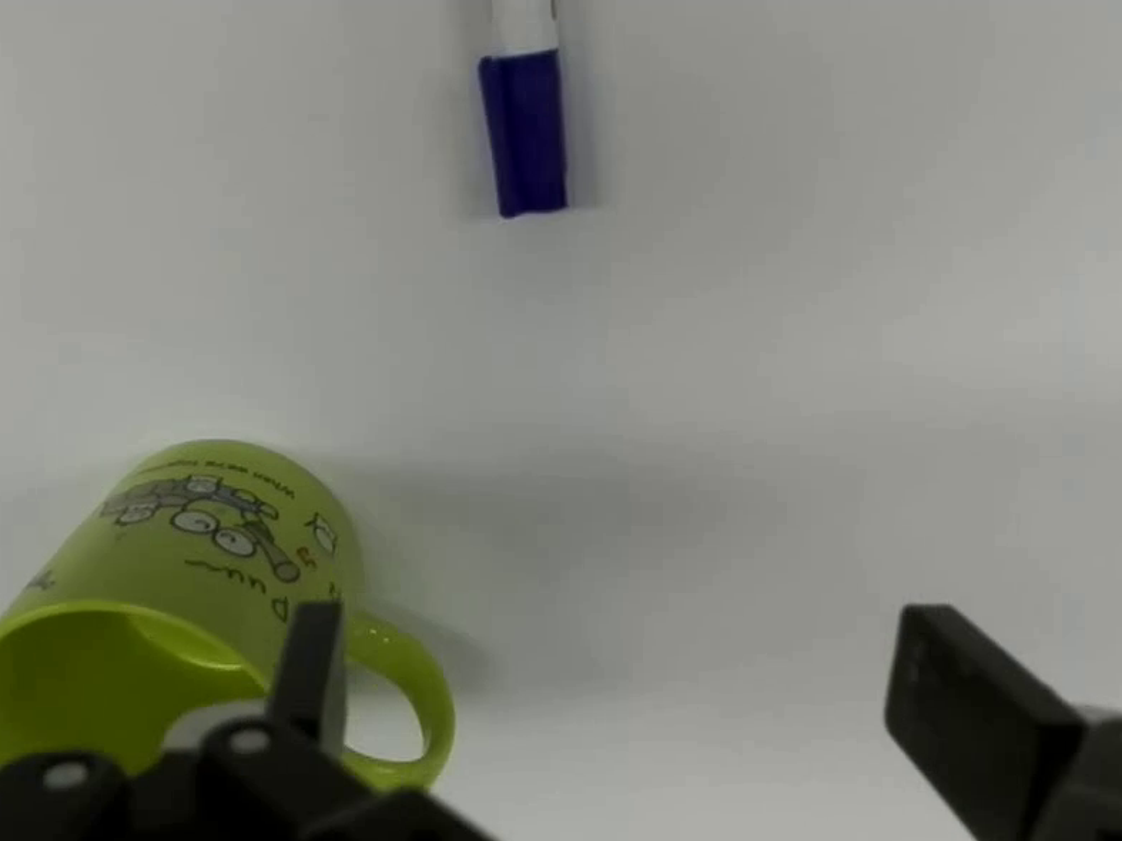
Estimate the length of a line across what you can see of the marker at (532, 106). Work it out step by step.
Actual size ≈ 2.0 cm
Edge pixels: (483, 110), (563, 104)
Apparent size = sqrt((563 - 483)^2 + (110 - 104)^2) = 80 px
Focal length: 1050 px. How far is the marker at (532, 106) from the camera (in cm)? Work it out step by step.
Depth = focal length * actual size / apparent size = 1050 * 2.0 / 80 = 26.2 cm
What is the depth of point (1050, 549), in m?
0.322
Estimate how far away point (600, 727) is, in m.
0.363
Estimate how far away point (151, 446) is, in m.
0.327
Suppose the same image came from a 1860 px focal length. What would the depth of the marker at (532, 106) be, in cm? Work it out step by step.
Depth = focal length * actual size / apparent size = 1860 * 2.0 / 80 = 46.5 cm
